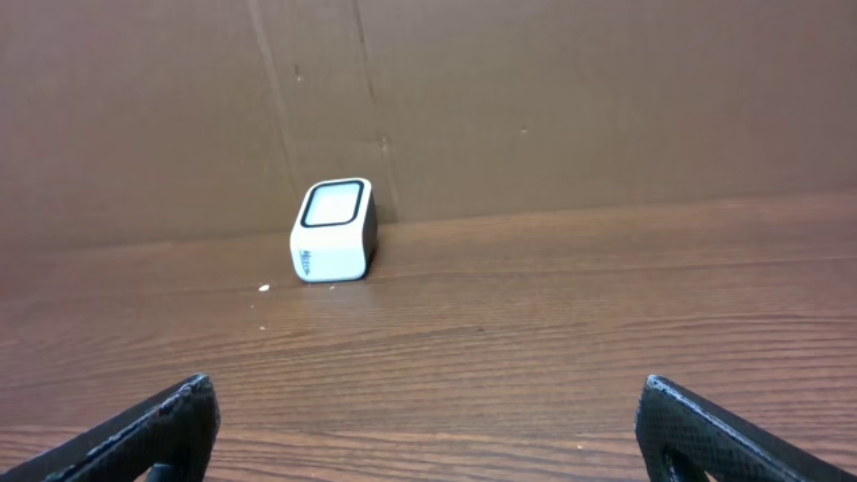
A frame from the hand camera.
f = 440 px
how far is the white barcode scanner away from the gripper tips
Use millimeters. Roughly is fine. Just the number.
422
